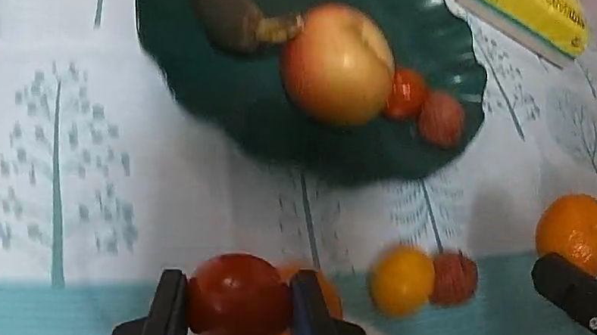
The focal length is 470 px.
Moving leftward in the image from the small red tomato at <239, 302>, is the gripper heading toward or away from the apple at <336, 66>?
away from
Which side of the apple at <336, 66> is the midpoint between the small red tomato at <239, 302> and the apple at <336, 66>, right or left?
left
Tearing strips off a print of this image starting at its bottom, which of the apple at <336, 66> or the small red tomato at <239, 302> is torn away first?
the small red tomato
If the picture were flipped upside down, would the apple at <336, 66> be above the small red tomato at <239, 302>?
no
